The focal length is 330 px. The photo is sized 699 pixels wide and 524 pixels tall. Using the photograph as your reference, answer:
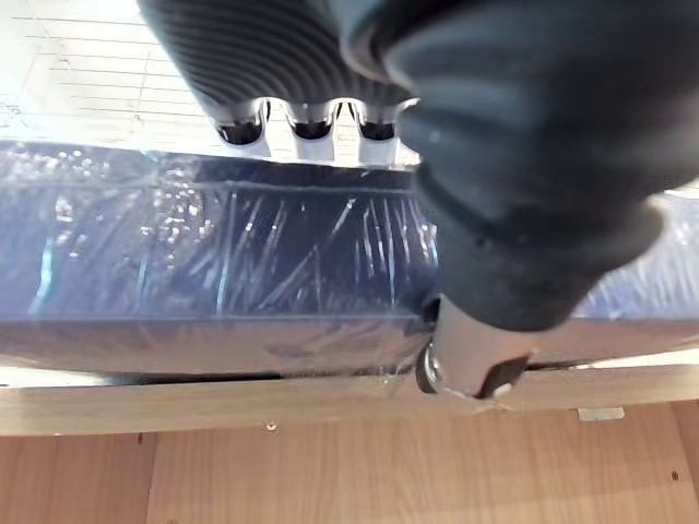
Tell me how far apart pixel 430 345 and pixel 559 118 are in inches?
2.51

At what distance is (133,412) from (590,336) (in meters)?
0.156

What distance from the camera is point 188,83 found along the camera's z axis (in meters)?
0.073

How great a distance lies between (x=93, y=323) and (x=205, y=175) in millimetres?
44

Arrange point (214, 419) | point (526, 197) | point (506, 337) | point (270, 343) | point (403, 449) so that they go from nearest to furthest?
point (526, 197) < point (506, 337) < point (270, 343) < point (214, 419) < point (403, 449)

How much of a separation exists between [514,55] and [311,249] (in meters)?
0.062

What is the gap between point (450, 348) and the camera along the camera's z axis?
8.2cm

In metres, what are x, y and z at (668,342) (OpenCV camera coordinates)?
(0.109, 0.025, 0.117)

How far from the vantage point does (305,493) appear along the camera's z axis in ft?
1.151

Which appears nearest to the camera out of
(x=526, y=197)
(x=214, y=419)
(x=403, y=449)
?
(x=526, y=197)

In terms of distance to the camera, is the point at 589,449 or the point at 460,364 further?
the point at 589,449

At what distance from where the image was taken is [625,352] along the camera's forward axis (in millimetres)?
127

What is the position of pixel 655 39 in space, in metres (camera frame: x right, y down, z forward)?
(0.031, -0.024, 0.034)

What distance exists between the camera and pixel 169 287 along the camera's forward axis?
0.082 m

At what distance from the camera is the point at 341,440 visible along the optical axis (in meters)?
0.364

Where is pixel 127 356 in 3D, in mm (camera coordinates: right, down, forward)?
(-66, 24, 94)

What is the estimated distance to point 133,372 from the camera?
107 millimetres

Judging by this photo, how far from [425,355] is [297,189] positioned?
0.058 meters

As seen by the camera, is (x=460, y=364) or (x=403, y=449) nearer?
(x=460, y=364)

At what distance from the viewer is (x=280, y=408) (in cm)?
12.7

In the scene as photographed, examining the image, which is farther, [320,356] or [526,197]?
[320,356]

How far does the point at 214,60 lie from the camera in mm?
63
